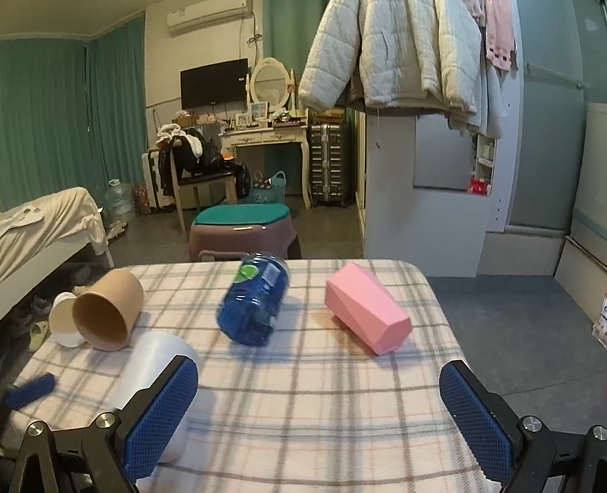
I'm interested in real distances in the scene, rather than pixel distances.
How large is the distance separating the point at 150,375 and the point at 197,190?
8.174 feet

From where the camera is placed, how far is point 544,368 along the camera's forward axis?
0.728 metres

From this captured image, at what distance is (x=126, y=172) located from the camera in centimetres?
303.7

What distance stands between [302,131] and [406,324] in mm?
2183

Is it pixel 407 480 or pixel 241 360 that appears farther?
pixel 241 360

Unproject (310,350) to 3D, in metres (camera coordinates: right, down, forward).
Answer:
(0.006, 0.112, 0.299)

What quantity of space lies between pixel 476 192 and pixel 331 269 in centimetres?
112.8

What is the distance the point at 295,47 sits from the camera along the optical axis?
2270mm

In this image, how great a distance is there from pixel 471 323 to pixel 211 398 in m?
1.123

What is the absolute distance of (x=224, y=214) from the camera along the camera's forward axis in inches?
35.92

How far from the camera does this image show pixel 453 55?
727 mm

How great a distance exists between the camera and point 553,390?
2.070 feet

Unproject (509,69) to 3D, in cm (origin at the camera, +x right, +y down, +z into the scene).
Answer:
(86.3, -80.5, 84.6)

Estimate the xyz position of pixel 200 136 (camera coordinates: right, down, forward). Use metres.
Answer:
(-0.780, -0.840, 1.991)

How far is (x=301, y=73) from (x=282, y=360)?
270.0 centimetres

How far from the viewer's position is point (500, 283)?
126.4 centimetres

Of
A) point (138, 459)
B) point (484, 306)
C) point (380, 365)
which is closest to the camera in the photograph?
point (138, 459)

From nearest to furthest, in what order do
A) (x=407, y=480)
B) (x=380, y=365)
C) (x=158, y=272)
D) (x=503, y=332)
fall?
(x=407, y=480) → (x=380, y=365) → (x=158, y=272) → (x=503, y=332)

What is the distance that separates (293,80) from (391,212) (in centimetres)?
181.4

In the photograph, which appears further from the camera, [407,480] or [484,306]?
[484,306]

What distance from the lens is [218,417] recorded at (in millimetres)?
222

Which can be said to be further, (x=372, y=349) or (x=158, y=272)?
(x=158, y=272)

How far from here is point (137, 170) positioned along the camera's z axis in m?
3.013
